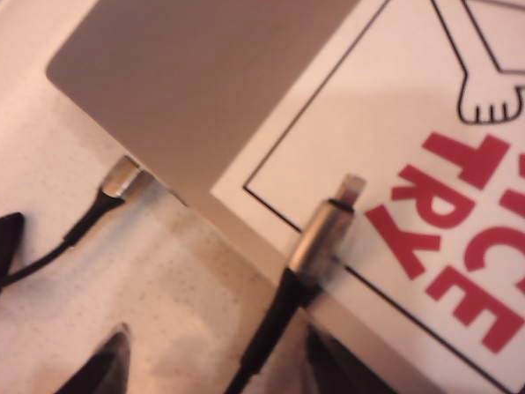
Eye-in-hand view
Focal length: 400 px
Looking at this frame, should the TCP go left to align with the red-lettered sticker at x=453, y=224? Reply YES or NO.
NO
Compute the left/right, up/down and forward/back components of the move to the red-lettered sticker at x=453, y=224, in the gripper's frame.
5.2 cm to the right / 3.0 cm up / 0.7 cm forward
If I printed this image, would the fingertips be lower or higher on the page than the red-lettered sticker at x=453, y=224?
lower
